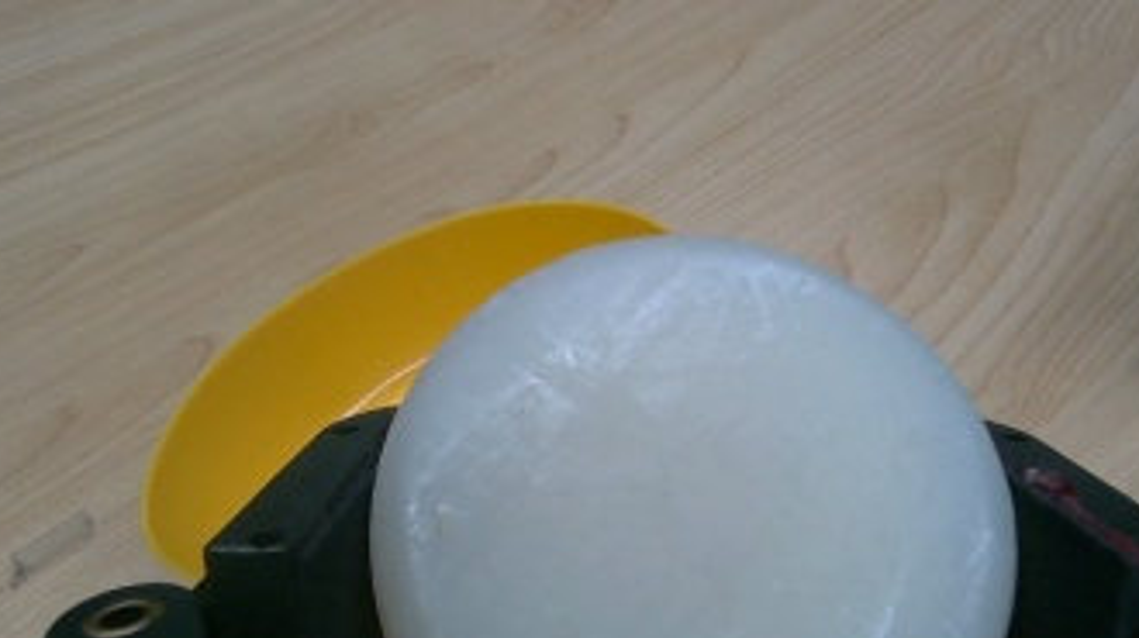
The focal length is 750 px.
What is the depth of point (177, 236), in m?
0.249
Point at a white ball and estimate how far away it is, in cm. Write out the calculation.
Location: (692, 529)
Opposite edges: (374, 532), (1013, 532)
Size in pixels = 1013 - 374 = 639 px
True size ≈ 6.2 cm
Depth = focal length * true size / size in pixels = 750 * 6.2 / 639 = 7.3 cm
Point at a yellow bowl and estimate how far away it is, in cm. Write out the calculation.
Location: (322, 363)
Opposite edges: (142, 513), (554, 205)
Size in pixels = sqrt((554 - 142)^2 + (513 - 205)^2) = 514 px
True size ≈ 11.1 cm
Depth = focal length * true size / size in pixels = 750 * 11.1 / 514 = 16.2 cm
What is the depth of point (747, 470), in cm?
7.0
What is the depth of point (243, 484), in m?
0.161
